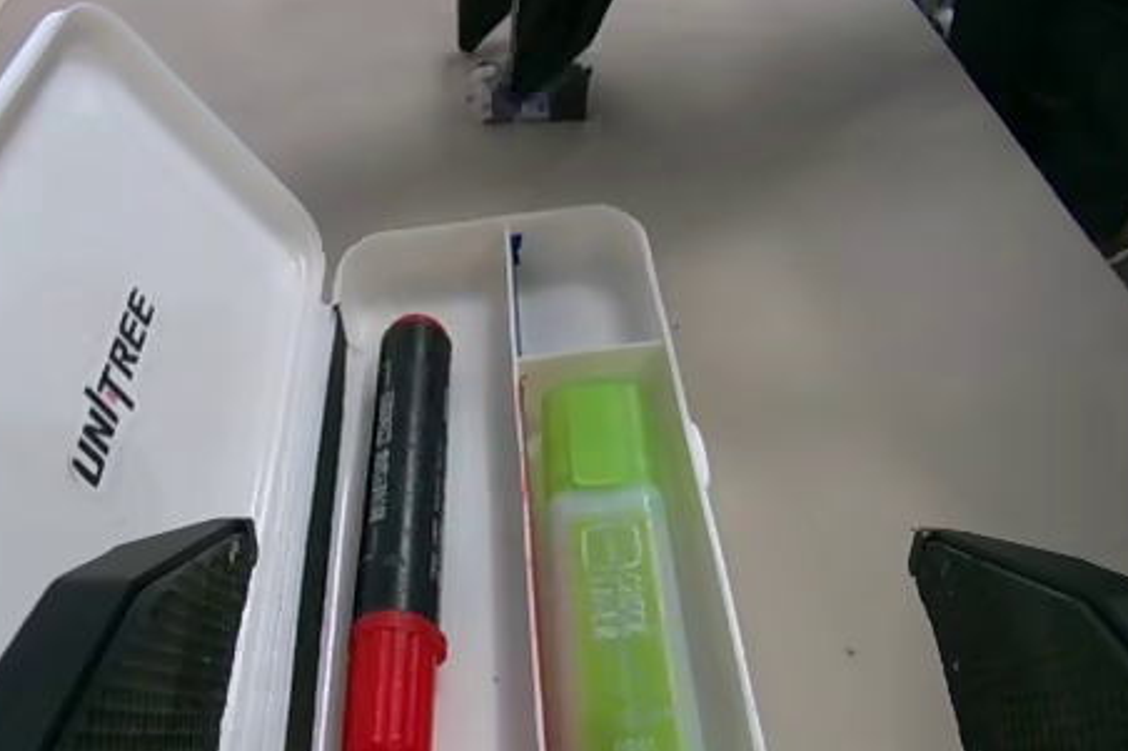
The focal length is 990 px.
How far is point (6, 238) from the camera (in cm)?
17.6
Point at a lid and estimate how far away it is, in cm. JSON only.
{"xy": [76, 360], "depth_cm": 18.5}
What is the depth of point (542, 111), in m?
0.334
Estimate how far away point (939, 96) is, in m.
0.327
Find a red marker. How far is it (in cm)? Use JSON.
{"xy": [398, 642], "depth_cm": 19.3}
